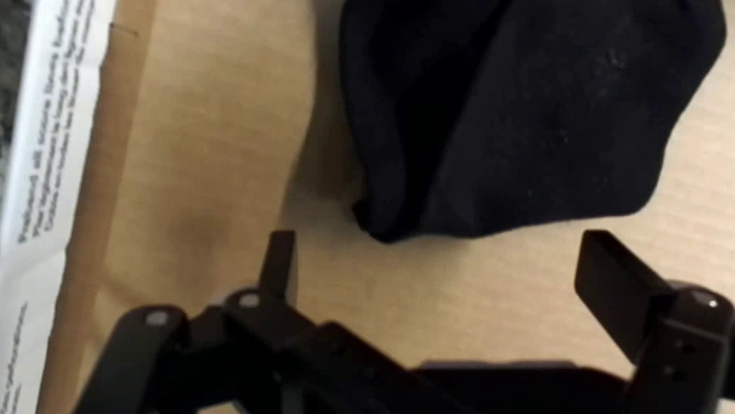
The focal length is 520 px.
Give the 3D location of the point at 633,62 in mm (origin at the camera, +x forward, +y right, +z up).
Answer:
(175, 87, 48)

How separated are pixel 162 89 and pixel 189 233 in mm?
48

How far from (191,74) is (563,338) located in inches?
6.64

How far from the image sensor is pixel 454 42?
0.17 meters

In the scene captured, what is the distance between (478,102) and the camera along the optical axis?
169mm

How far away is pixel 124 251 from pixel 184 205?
0.086 ft

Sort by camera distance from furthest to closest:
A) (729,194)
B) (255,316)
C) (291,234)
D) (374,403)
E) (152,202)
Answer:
(729,194) → (152,202) → (291,234) → (255,316) → (374,403)

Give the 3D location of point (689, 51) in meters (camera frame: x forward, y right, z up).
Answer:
(0.175, 0.105, 0.051)

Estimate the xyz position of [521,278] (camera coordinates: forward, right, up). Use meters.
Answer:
(0.198, 0.057, -0.027)

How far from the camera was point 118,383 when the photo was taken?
0.09m

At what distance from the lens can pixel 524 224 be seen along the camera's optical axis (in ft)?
0.61

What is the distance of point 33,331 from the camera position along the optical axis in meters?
0.17

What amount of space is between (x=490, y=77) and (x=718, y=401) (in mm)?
112

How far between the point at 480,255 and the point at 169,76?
0.408ft

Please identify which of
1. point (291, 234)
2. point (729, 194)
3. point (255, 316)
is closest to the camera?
point (255, 316)

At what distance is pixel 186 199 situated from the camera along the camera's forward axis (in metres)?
0.17

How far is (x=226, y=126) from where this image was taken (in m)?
0.17

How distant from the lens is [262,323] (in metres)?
0.11

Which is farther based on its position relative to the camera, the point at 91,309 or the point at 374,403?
the point at 91,309

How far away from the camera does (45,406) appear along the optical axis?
0.18 metres

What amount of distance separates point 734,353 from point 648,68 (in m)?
0.10

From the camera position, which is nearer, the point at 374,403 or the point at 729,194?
the point at 374,403

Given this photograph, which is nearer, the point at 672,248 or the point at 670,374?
the point at 670,374
